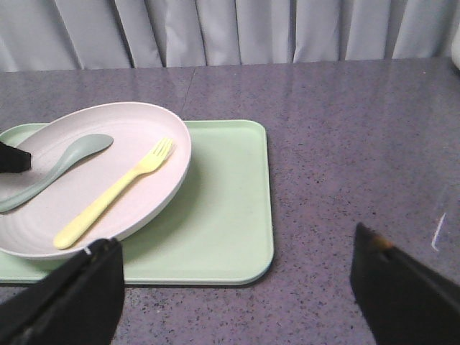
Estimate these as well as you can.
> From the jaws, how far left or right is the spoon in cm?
left: 18.5
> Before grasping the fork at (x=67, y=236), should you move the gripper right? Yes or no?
No.
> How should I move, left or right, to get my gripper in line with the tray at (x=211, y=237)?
left
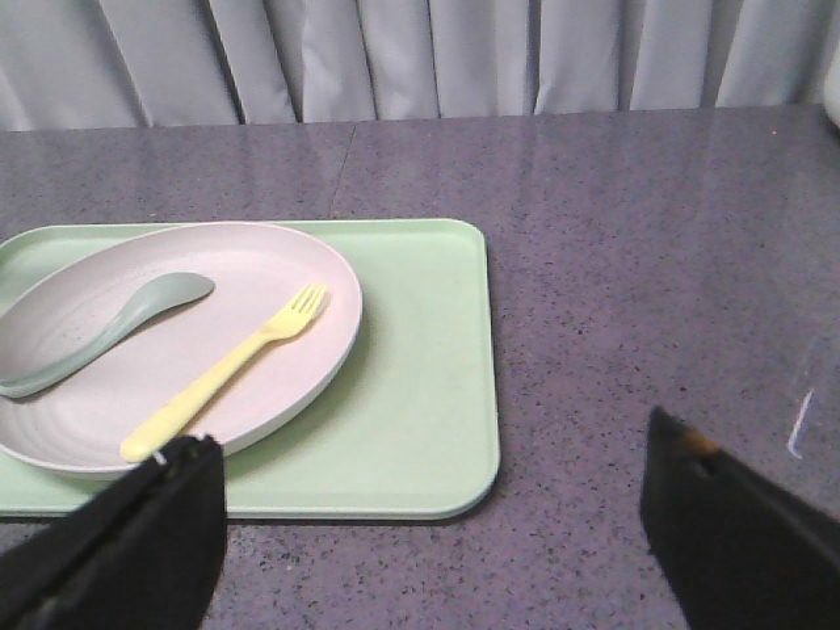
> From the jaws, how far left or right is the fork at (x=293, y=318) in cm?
left: 8.6
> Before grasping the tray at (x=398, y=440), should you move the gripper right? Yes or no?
No.
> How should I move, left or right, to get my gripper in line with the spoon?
left
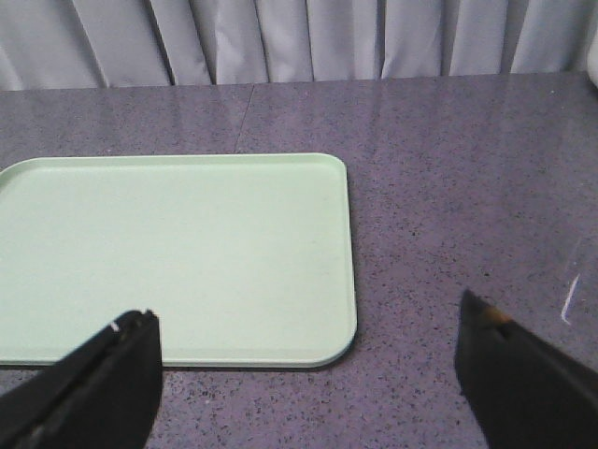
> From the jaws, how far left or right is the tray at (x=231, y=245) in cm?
left: 6.2
